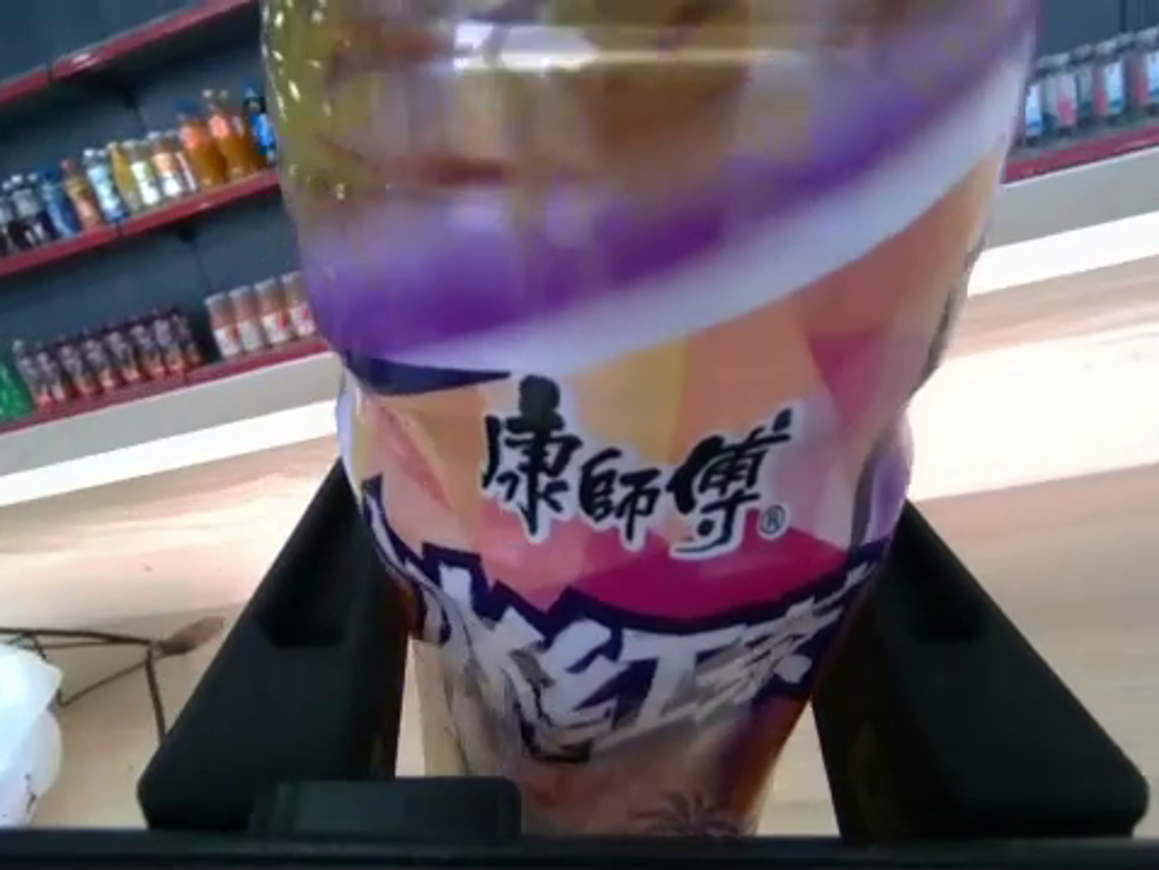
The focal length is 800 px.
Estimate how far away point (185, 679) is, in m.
0.550
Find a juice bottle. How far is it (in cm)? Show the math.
Pixel: (197, 146)
Endpoints: (179, 109), (217, 185)
Apparent size = sqrt((217 - 179)^2 + (185 - 109)^2) = 85 px
Physical size ≈ 19.5 cm
Depth = focal length * physical size / apparent size = 800 * 19.5 / 85 = 183.5 cm
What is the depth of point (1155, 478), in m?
0.448
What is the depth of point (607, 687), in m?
0.078
